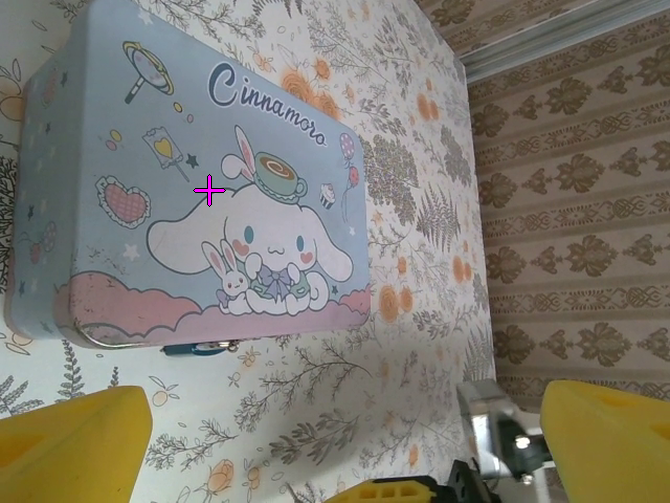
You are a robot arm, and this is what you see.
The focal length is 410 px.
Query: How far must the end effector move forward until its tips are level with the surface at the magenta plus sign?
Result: approx. 96 mm
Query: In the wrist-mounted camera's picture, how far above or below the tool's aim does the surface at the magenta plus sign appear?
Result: up: 20 mm
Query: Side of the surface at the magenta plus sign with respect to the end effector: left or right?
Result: left
